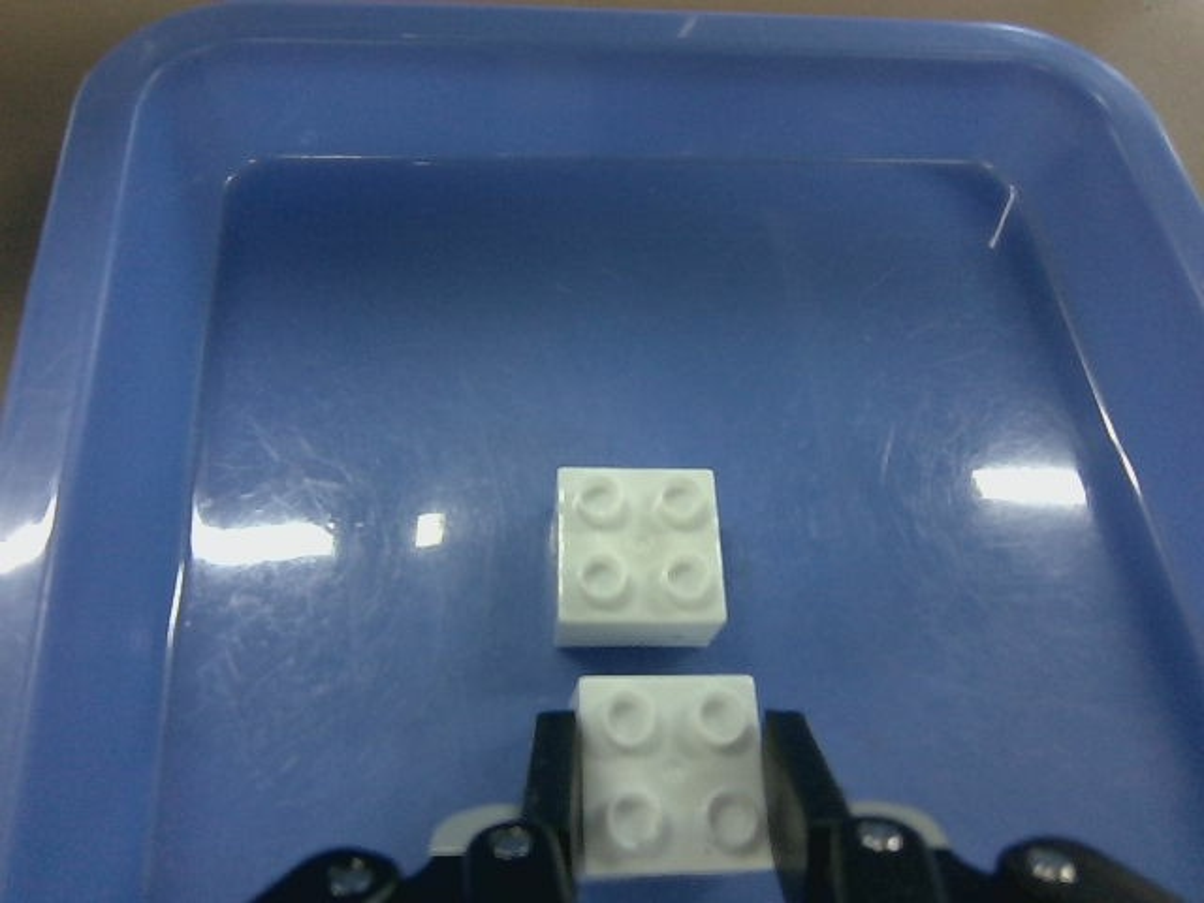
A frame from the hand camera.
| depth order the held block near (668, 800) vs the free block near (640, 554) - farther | The free block. |
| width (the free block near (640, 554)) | 1.2 in. |
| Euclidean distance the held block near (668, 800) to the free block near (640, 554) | 1.8 in. |
